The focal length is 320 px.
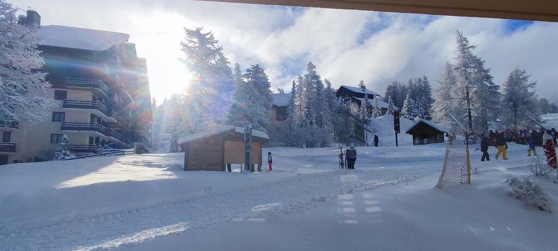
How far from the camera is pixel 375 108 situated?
78.3m

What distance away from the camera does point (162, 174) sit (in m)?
15.3

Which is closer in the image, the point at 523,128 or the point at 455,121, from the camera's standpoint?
the point at 455,121

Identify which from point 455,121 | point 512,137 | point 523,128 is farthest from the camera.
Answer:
point 523,128

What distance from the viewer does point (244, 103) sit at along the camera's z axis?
4047 centimetres

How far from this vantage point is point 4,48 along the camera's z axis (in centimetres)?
1741

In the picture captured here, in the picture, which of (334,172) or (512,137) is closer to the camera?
(334,172)

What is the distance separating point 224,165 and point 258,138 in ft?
8.56

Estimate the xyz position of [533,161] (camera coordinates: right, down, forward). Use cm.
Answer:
(930, 131, 1130)

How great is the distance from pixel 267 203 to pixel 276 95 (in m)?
63.5

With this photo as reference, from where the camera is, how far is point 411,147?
35067 millimetres

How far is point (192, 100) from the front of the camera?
105ft

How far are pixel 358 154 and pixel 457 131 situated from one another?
71.8ft

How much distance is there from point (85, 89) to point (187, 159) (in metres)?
22.1

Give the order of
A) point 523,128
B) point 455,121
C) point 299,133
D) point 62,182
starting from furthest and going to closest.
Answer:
point 299,133 > point 523,128 > point 62,182 > point 455,121

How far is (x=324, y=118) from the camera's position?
56410 mm

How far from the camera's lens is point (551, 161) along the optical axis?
31.5ft

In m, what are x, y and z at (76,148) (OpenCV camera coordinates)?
(-19.67, 2.26, 31.46)

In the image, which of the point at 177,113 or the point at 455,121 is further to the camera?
the point at 177,113

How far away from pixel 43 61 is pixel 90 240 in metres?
19.9

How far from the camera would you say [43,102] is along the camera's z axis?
65.3 feet

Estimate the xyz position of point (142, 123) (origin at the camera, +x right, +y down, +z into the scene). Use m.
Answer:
(-25.90, -0.46, 61.17)

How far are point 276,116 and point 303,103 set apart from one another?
10.6m
